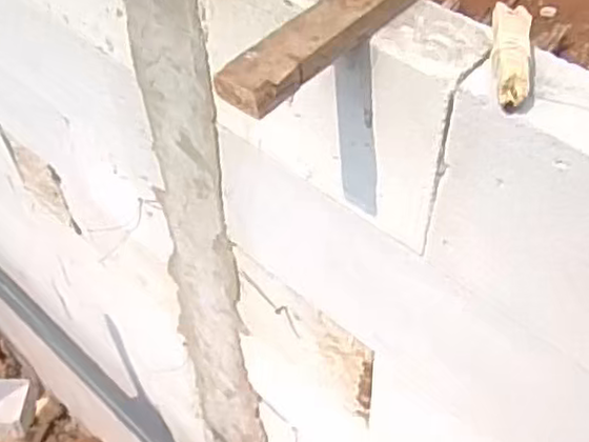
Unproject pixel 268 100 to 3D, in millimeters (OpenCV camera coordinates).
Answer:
(-16, -77, 459)

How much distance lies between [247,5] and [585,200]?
31.5 centimetres

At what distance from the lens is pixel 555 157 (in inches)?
17.98

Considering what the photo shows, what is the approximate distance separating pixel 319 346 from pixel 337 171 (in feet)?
1.023

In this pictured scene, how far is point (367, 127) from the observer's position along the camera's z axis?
0.584 m

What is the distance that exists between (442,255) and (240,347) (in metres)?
0.591

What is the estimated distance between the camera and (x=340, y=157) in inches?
24.84

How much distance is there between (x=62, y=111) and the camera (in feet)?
3.568

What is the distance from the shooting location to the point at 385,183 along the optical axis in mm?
610

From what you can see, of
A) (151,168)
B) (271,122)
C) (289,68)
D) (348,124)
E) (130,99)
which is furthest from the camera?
(151,168)

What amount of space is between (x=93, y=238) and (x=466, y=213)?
38.09 inches

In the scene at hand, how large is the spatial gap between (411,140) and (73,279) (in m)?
1.390

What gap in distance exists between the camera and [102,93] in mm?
936

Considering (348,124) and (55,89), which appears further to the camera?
(55,89)

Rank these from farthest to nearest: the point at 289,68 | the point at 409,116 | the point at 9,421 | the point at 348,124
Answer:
the point at 9,421
the point at 348,124
the point at 409,116
the point at 289,68

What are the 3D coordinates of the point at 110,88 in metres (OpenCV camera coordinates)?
(-0.226, -0.164, 0.904)

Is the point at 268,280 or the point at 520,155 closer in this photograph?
the point at 520,155

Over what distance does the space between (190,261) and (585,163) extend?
72.0 cm

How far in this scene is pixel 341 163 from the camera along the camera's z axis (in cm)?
63.4

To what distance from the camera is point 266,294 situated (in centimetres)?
93.9

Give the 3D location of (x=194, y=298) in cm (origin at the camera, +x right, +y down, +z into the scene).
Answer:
(-15.6, 12.0, 115.6)

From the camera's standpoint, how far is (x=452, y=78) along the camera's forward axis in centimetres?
49.0

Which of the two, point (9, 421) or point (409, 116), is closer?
point (409, 116)
